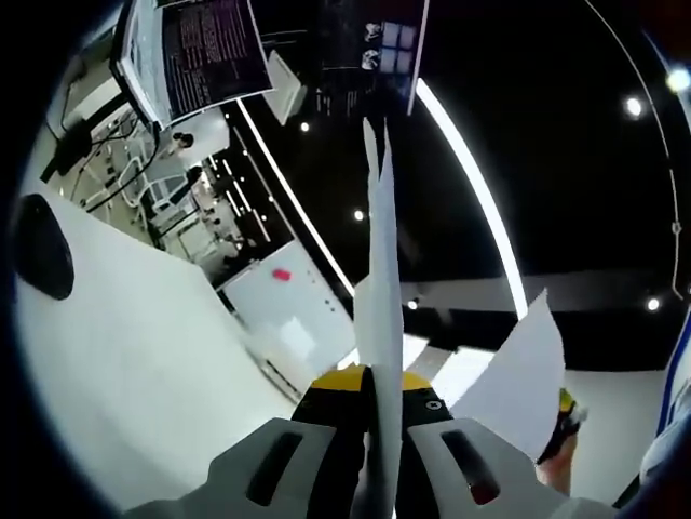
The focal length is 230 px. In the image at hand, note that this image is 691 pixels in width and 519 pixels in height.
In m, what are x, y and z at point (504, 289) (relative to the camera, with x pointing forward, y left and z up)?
(2.256, -1.604, -0.326)

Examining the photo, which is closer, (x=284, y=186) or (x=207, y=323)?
(x=207, y=323)

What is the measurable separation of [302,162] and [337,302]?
302.5cm

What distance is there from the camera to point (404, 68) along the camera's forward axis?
0.487 meters

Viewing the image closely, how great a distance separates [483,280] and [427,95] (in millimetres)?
2061

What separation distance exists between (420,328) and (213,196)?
4273mm

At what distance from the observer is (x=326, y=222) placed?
13.530ft

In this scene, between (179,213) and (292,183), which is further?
(292,183)

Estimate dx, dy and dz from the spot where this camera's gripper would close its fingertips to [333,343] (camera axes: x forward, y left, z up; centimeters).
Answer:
(137.4, 22.2, -52.1)

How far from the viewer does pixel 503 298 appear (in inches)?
91.67

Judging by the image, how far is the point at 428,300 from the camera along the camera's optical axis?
3.348 meters

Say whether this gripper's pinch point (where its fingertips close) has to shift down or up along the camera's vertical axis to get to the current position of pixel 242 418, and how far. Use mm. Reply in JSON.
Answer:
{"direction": "down", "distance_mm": 213}

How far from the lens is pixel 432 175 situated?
2272 millimetres

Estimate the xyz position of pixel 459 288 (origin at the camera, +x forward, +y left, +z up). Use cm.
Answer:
(278.5, -122.8, -35.6)

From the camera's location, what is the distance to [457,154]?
1523 mm

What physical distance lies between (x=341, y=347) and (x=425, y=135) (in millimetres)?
2135

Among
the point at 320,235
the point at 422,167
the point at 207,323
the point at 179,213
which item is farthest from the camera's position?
the point at 320,235

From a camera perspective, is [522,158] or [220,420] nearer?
[220,420]

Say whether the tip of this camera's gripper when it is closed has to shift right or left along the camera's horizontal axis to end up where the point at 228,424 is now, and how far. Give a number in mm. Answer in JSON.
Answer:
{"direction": "left", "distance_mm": 191}

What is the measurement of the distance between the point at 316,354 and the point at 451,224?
1.952 m

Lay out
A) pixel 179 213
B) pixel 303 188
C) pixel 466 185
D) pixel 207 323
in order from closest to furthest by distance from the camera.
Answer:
pixel 207 323
pixel 466 185
pixel 179 213
pixel 303 188

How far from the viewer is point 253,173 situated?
5.178 meters

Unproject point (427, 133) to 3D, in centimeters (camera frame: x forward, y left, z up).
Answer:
(203.3, -63.8, 131.5)

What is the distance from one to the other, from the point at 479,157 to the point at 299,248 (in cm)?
179.2

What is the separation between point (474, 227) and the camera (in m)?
2.226

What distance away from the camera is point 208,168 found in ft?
15.695

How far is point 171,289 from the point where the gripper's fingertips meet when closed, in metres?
0.482
